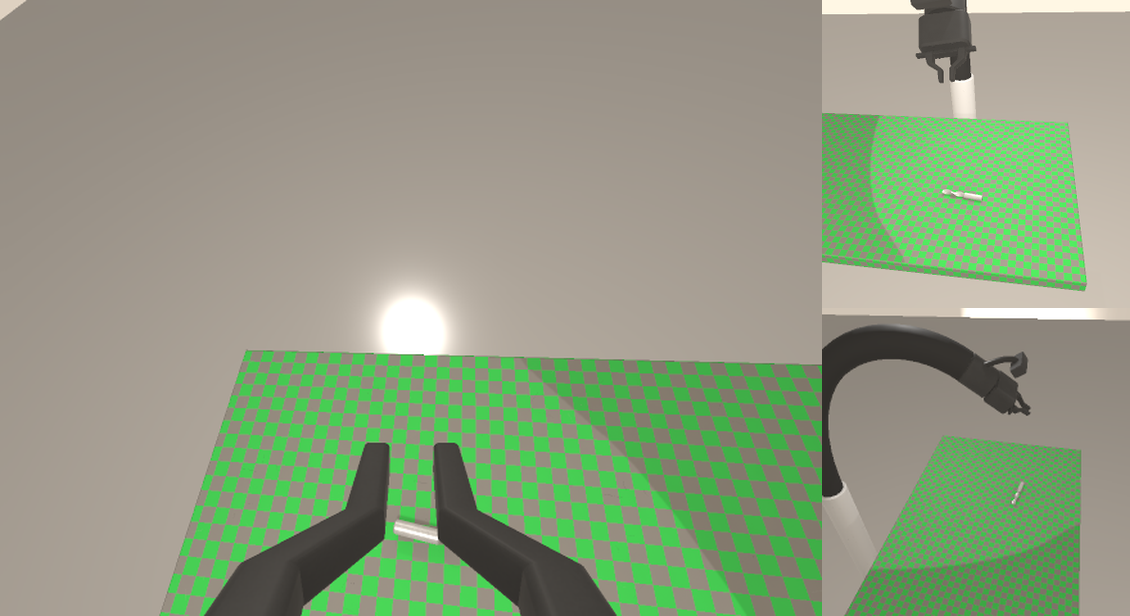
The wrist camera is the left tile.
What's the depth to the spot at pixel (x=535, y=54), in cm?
234.4 cm
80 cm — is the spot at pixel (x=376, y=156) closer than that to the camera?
No
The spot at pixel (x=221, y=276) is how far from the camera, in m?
1.700 m
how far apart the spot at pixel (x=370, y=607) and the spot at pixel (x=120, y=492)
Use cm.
135.4 cm
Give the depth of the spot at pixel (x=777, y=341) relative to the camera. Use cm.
127.6 cm
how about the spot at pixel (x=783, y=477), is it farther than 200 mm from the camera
Yes
